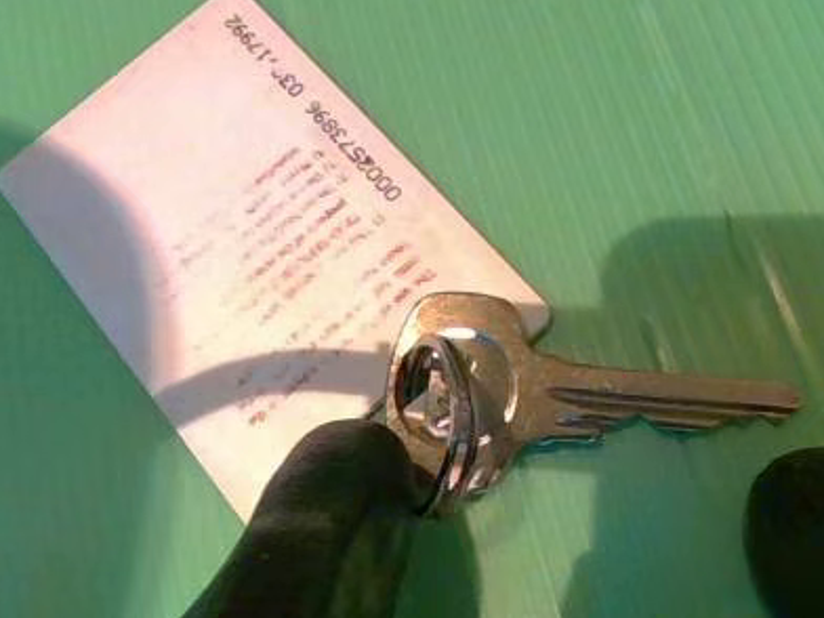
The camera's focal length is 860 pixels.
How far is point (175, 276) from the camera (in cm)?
12.2
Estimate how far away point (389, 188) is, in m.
0.12
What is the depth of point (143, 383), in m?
0.12
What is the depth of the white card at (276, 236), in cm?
12.3
